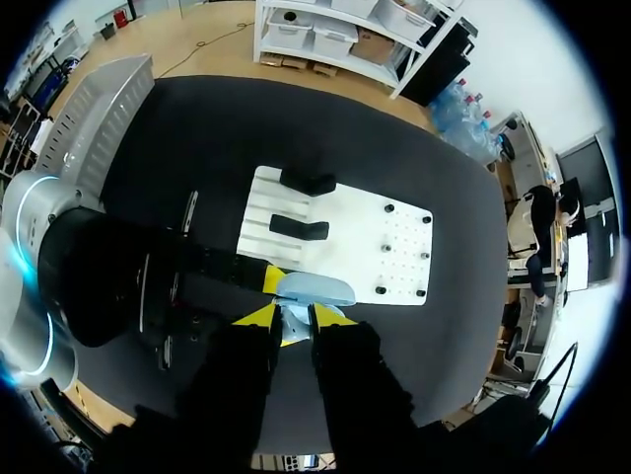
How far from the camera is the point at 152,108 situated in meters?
0.258

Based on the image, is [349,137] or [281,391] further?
[349,137]

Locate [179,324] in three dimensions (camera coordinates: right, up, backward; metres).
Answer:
(-0.084, -0.064, -0.114)

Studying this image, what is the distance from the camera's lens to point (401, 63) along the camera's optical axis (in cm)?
119.5

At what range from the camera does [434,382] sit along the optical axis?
0.886ft

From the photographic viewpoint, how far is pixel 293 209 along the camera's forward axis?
0.879ft

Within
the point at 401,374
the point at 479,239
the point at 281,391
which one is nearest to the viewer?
the point at 281,391

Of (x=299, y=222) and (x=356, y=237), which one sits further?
(x=356, y=237)

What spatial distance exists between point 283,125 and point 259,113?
47 millimetres

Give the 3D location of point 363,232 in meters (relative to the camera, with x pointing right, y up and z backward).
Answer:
(0.084, -0.003, -0.282)

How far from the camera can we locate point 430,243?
30.3 centimetres

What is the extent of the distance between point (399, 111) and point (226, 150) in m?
1.608

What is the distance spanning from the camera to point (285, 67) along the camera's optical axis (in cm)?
121.8

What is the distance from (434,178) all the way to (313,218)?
262 mm

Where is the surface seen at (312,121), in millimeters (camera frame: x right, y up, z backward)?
(15, 175, -305)

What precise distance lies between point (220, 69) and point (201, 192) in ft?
5.013

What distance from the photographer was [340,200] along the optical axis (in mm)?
283

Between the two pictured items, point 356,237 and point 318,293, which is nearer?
point 318,293

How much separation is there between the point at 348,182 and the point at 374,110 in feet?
0.593

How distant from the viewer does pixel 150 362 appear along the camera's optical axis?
0.196 m

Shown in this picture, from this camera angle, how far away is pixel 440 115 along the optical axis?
129.1 cm

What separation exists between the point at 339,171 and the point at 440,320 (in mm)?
316

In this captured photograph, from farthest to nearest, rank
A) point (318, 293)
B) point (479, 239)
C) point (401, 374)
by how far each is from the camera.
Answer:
point (479, 239), point (401, 374), point (318, 293)
